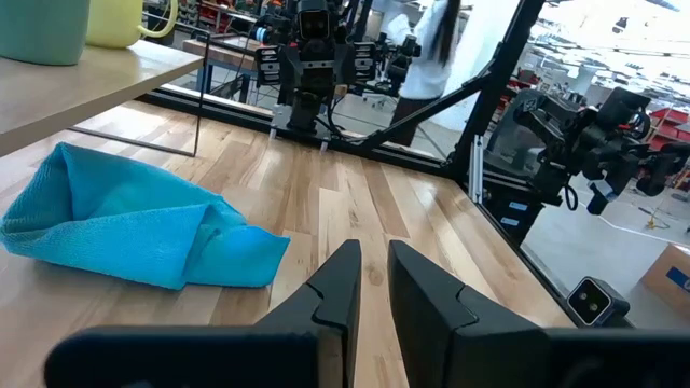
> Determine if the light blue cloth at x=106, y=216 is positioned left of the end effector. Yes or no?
Yes.
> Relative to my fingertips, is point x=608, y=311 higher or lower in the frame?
Lower.
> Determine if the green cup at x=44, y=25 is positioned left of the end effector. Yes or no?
Yes.
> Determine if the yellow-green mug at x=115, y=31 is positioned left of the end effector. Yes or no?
Yes.
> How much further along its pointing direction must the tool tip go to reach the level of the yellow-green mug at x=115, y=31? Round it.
30 centimetres.
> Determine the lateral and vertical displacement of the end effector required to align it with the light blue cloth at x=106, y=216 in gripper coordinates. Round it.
23 centimetres left / 7 centimetres down.
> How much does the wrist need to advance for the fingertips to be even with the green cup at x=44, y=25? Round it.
18 centimetres.
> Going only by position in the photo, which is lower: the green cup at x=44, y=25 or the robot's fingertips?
The robot's fingertips.
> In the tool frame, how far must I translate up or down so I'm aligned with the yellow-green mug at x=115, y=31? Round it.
9 centimetres up.
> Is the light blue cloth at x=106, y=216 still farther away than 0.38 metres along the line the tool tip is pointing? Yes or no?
No.
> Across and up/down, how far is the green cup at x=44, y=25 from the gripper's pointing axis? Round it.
23 centimetres left / 9 centimetres up.
